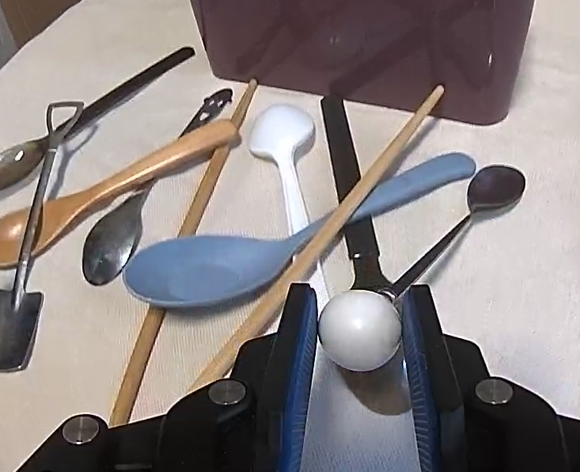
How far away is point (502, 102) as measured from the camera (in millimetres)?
217

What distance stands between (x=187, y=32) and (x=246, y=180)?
0.544 feet

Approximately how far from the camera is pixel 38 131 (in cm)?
28.0

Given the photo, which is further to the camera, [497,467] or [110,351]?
[110,351]

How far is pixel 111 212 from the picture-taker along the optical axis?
0.732 feet

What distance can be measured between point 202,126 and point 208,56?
0.063 m

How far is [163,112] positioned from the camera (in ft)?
0.887

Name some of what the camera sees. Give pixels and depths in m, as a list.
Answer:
- small dark spoon [494, 186]: 0.199 m
- black handle [350, 180]: 0.216 m
- shovel spoon [18, 268]: 0.211 m
- white spoon [282, 141]: 0.231 m
- purple two-compartment caddy [362, 5]: 0.199 m
- blue spoon [220, 263]: 0.188 m

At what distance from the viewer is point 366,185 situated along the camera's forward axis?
0.203m

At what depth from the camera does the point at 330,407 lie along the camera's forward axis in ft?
0.516

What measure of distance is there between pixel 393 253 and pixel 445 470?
130 mm

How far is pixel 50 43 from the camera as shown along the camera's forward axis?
364 millimetres

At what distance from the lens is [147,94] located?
0.285 m

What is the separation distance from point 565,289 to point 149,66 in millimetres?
280

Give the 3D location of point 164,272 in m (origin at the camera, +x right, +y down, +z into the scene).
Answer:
(-0.047, 0.014, 0.178)

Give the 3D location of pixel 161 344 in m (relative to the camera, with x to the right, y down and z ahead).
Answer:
(-0.050, 0.042, 0.181)

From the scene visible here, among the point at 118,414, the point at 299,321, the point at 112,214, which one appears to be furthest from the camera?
the point at 112,214
